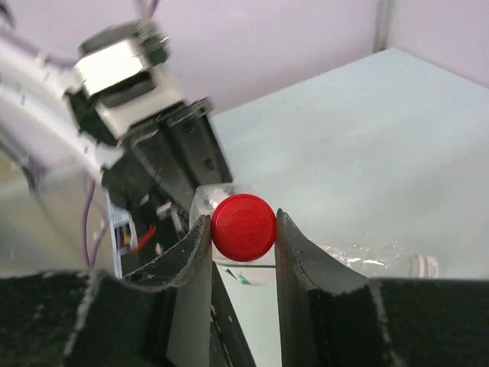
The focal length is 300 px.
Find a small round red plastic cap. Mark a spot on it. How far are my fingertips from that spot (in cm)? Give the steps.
Where the fingertips would meet: at (245, 219), depth ≈ 14.9 cm
Small round red plastic cap: at (243, 222), depth ≈ 12.8 cm
Ahead = object depth - fingertip depth = 12.8 - 14.9 = -2.1 cm
Right of the fingertips ≈ -0.1 cm
Down from the fingertips ≈ -0.1 cm
Distance = sqrt(ahead^2 + right^2 + down^2) = sqrt((-2.1)^2 + (-0.1)^2 + (-0.1)^2) = 2.1 cm
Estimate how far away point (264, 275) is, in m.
0.217
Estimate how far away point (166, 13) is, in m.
0.647
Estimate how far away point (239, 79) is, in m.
0.816
